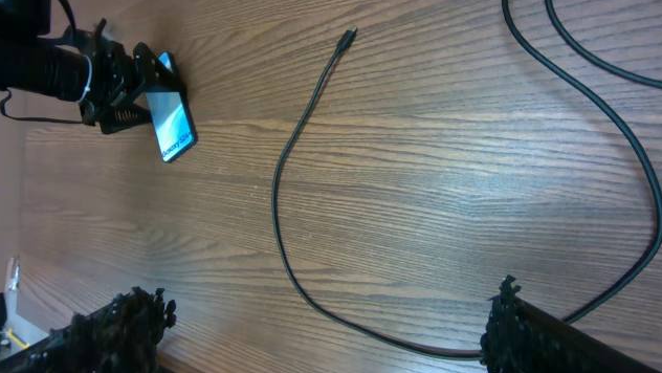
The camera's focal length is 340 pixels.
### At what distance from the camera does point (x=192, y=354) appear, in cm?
47.6 centimetres

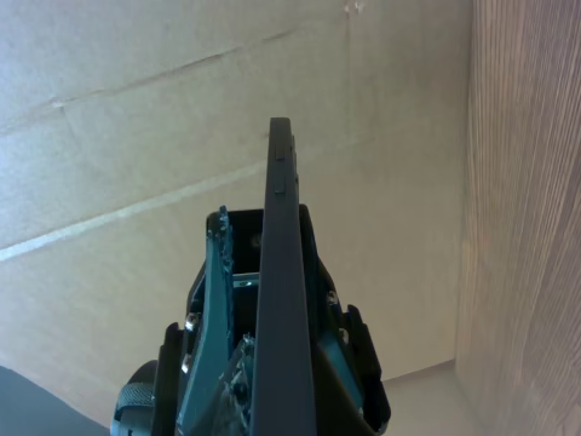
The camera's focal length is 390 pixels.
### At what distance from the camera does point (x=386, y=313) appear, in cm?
72.8 centimetres

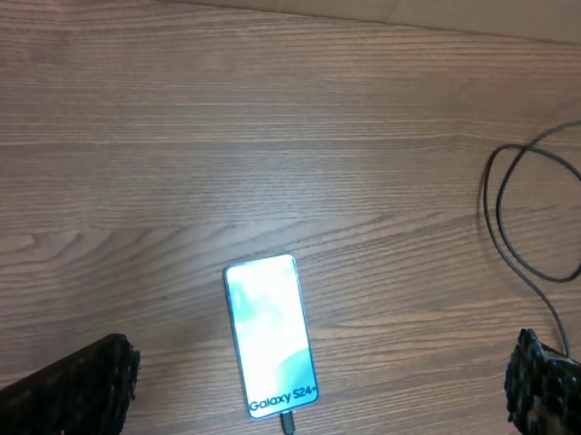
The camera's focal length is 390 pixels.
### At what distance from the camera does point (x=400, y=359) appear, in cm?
44.8 centimetres

